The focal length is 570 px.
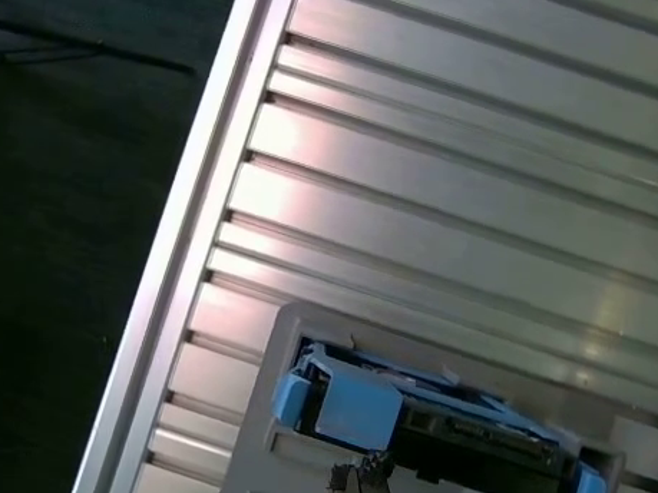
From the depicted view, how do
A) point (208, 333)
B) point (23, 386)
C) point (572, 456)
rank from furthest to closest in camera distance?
point (23, 386) → point (208, 333) → point (572, 456)

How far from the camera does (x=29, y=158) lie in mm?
1195

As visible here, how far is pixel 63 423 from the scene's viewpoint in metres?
1.146

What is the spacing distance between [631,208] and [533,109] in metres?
0.087

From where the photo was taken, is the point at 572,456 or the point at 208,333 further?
the point at 208,333

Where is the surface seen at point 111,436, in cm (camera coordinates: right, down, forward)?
(-13.5, 11.8, 34.5)

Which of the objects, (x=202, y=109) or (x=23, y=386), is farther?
(x=23, y=386)

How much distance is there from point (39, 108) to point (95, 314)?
457 mm

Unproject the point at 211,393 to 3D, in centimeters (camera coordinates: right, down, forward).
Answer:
(-7.3, 9.2, 34.9)

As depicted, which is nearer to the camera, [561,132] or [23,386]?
[561,132]

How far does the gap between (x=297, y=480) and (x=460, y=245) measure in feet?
0.575

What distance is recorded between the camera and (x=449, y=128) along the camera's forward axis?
1.182 feet

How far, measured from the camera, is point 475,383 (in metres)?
0.346

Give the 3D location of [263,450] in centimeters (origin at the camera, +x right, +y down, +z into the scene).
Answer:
(-4.0, 12.3, 33.7)

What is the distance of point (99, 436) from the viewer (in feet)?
1.134

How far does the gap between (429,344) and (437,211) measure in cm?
8.3

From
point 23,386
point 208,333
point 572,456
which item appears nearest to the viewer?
point 572,456

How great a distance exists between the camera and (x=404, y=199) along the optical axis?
35.8 cm

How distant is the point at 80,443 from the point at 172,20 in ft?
2.976

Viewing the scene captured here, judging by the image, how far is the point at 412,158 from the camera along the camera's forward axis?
35.9 centimetres

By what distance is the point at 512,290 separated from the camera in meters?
0.354

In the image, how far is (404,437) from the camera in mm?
197
